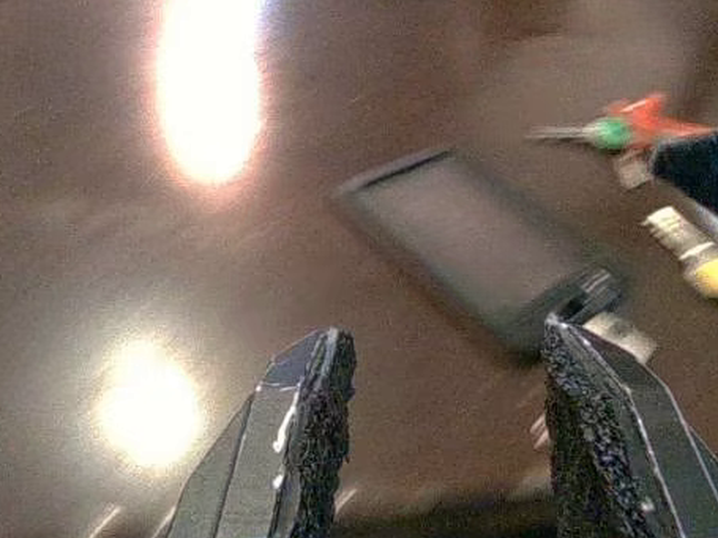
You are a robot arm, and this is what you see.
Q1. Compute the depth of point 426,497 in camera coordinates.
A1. 6.4 inches

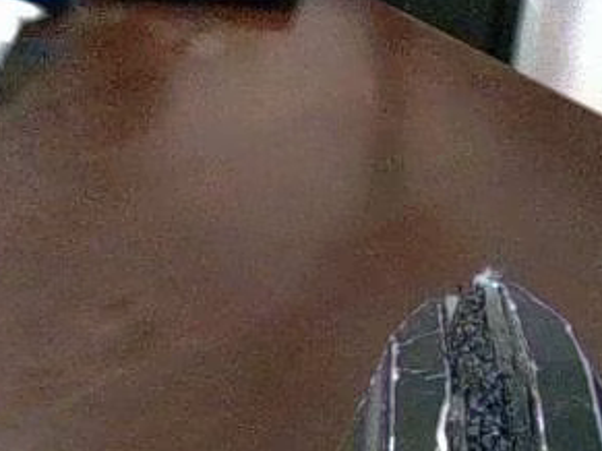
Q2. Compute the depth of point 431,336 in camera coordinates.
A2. 3.7 inches

